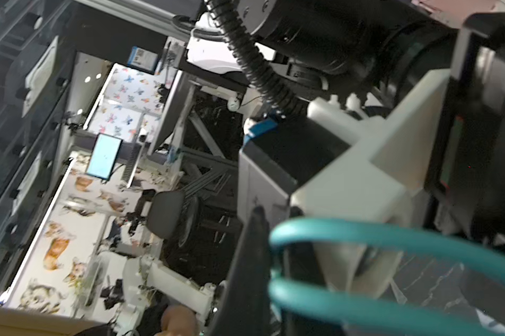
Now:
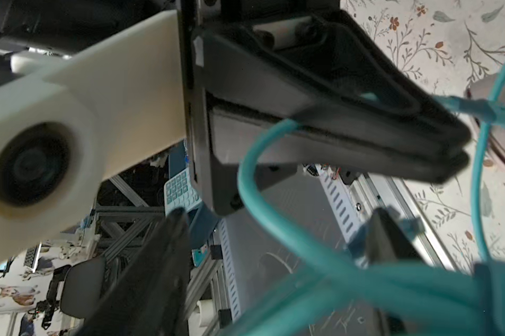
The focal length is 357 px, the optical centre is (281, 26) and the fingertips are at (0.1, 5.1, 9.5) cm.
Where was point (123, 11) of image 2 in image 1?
[355, 28]
